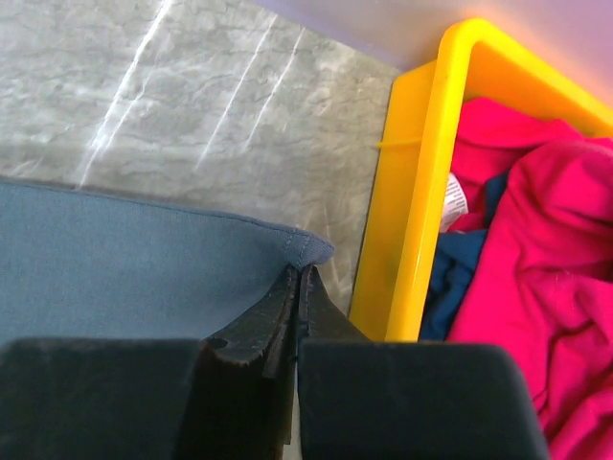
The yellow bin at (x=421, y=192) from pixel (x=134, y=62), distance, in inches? 5.6 in
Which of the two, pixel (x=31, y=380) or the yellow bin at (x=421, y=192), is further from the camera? The yellow bin at (x=421, y=192)
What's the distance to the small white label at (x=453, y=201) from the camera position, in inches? 8.9 in
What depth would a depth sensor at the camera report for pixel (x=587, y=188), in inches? 7.5 in
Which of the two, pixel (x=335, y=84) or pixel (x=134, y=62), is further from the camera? Pixel (x=335, y=84)
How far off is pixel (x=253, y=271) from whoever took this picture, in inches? 7.5 in
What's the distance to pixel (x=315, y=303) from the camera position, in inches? 4.0 in
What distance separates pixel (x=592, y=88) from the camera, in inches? 9.3 in
